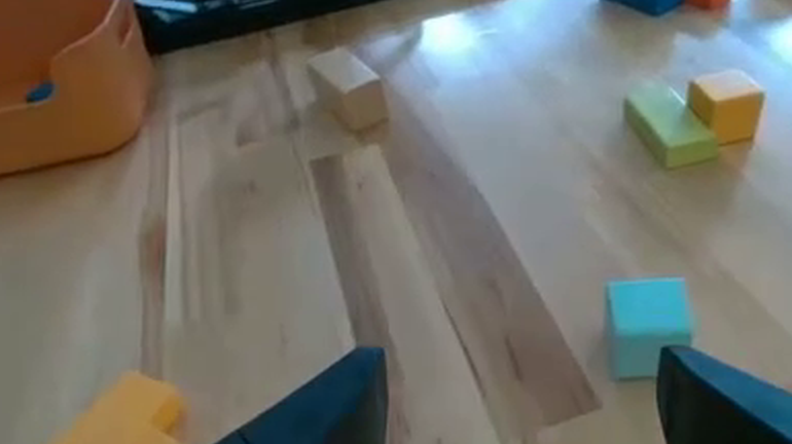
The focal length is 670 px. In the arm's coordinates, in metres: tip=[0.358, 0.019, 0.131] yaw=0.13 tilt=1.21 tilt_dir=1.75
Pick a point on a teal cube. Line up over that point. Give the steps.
Teal cube: at (649, 323)
Where the gripper would land: below the image
Offset right in the image ~ 0.045 m
Offset up in the image ~ 0.105 m
Image right, in the arm's axes = (cos(yaw), sin(yaw)) = (cos(0.13), sin(0.13)) = (0.992, 0.130)
Image up, in the arm's axes = (-sin(yaw), cos(yaw)) = (-0.130, 0.992)
Move = offset right * image right + offset up * image up = 0.045 * (0.992, 0.130) + 0.105 * (-0.130, 0.992) = (0.031, 0.110) m
New position = tip + move = (0.358, 0.019) + (0.031, 0.110) = (0.389, 0.129) m
Distance to move = sqrt(0.031**2 + 0.110**2) = 0.114 m
Lined up to begin with (within 0.02 m)? 0.114 >= 0.02, so no
